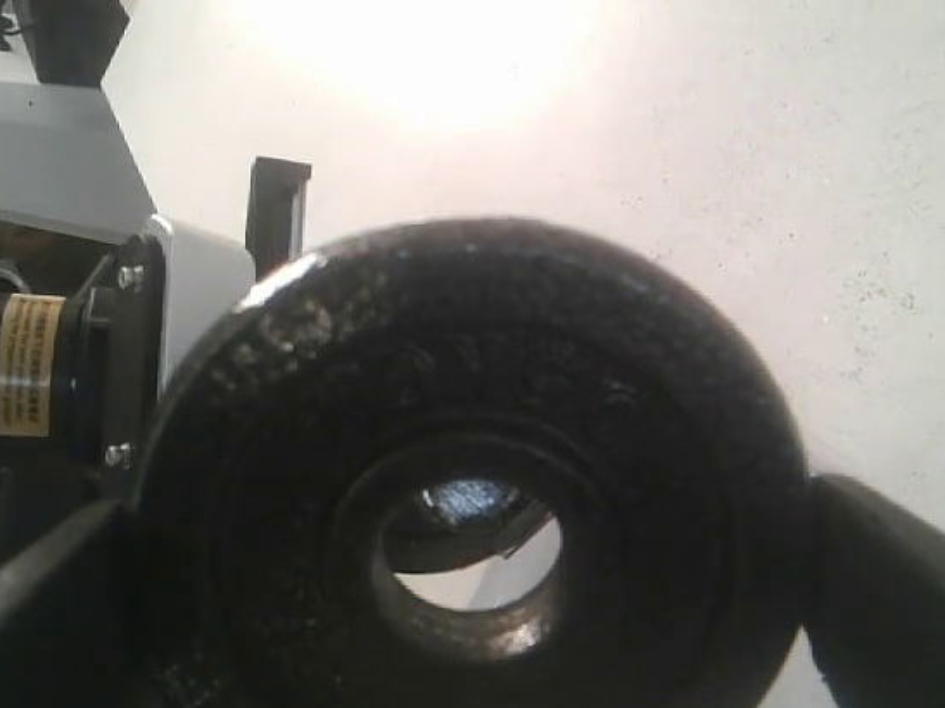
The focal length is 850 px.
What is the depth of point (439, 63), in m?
0.558
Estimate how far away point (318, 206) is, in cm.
61.9
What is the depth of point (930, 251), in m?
0.317
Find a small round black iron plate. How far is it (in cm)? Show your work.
Location: (524, 354)
Endpoints: (142, 537), (803, 514)
Apparent size = sqrt((803 - 142)^2 + (537 - 514)^2) = 661 px
Physical size: about 7.6 cm
Depth = focal length * physical size / apparent size = 850 * 7.6 / 661 = 9.8 cm
